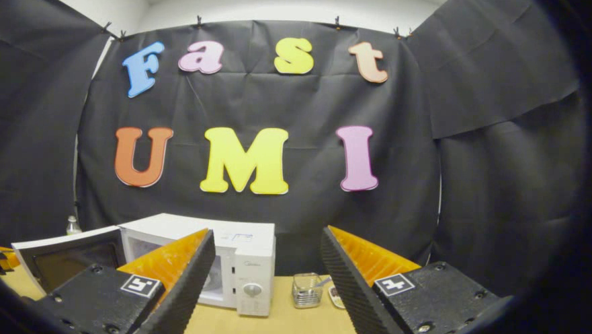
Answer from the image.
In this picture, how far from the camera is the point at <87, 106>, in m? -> 0.664 metres.
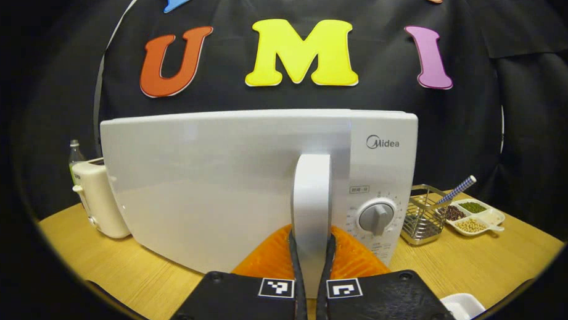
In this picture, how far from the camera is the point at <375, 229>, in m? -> 0.172 metres.
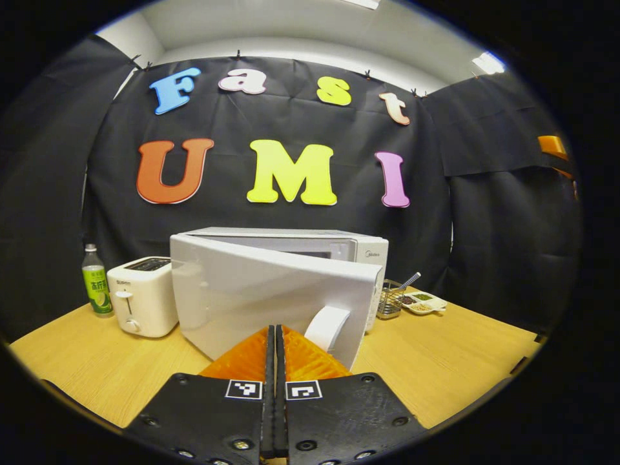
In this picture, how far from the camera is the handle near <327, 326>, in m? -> 0.134 metres.
